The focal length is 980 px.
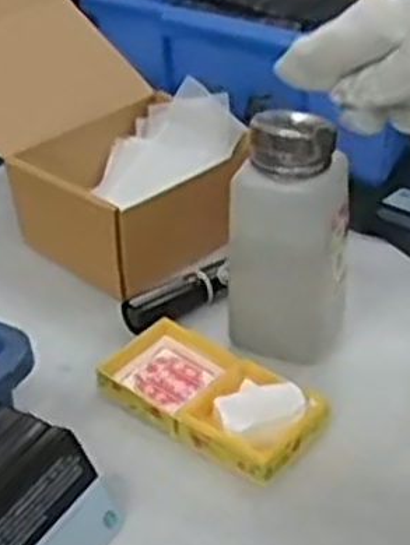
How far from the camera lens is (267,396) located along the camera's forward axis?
18.29 inches

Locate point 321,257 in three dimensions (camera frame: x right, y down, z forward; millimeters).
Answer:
(58, -7, 488)

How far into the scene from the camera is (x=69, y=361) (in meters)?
0.529

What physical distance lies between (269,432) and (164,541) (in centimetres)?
7.2

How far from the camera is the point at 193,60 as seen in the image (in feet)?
2.209

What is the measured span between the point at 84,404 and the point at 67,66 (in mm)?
258

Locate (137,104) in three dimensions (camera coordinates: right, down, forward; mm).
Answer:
(-43, -108, 647)

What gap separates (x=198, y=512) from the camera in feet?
1.406

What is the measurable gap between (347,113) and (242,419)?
146 millimetres

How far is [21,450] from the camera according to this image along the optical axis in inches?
15.93

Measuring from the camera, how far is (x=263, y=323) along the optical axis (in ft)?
1.651

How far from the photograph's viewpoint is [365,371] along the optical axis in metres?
0.512

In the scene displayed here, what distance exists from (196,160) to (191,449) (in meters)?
0.213

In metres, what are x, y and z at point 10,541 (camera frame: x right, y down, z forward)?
(-0.078, 0.108, 0.385)

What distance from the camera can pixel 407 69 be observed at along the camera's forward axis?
399 mm

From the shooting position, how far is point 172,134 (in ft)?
2.059

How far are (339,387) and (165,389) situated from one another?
89 millimetres
